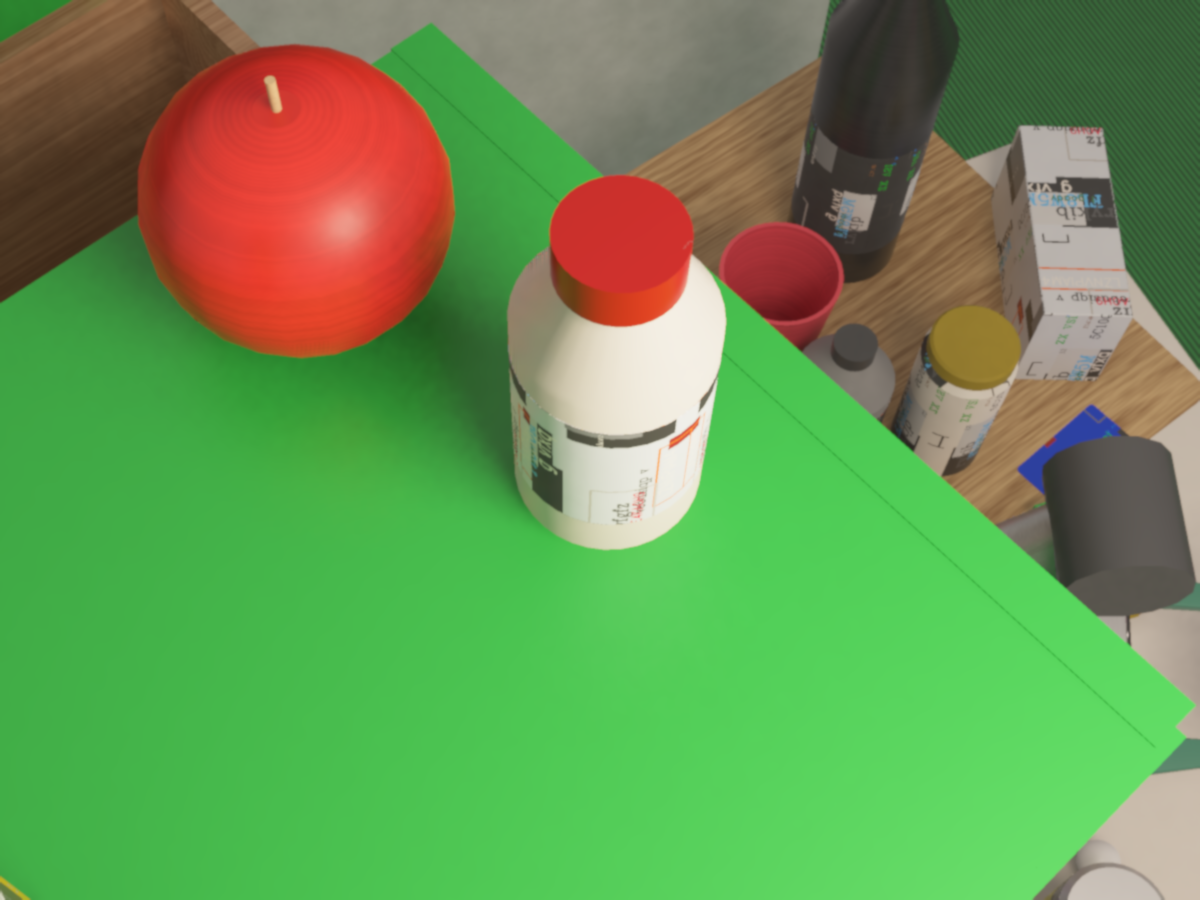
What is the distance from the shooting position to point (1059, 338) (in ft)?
3.852

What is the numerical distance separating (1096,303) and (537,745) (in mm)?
864

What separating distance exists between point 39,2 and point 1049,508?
0.485 m

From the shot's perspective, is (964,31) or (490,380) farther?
(964,31)

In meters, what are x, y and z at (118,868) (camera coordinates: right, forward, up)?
(-0.112, 0.375, -0.097)

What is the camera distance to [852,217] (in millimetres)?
1188

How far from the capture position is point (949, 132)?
2349 millimetres

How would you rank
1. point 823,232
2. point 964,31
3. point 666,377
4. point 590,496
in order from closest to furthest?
point 666,377 → point 590,496 → point 823,232 → point 964,31

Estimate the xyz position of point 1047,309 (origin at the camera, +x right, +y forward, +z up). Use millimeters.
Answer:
(319, 1148, 100)

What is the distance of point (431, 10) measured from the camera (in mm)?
1377

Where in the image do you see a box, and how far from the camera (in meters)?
(1060,252), 1.171 meters

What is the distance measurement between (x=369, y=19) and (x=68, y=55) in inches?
32.33

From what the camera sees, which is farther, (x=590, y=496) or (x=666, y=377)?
(x=590, y=496)

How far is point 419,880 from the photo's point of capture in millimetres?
375

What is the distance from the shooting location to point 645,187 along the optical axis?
341 millimetres

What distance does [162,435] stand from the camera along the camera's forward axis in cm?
42.8

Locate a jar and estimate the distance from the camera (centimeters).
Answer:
[957,387], 107.8 centimeters

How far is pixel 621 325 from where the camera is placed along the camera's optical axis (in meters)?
0.339

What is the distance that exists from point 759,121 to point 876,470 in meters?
0.954
